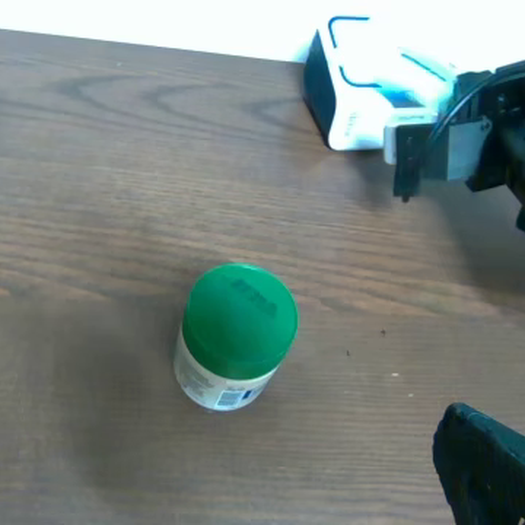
measured fingertip distance to the green-lidded jar seen at (238, 330) (cm):
17.1
